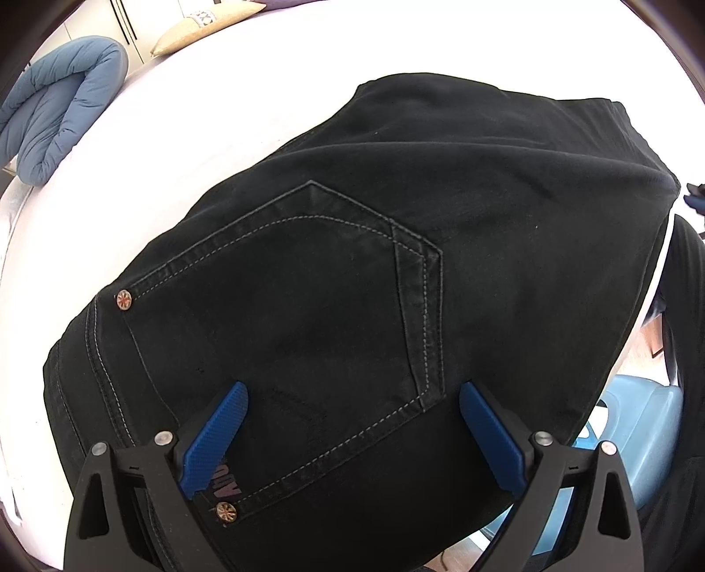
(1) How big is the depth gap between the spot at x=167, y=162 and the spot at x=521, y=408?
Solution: 10.8 cm
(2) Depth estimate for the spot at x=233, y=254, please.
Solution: 13.5 cm
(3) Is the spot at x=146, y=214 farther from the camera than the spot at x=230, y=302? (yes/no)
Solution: Yes
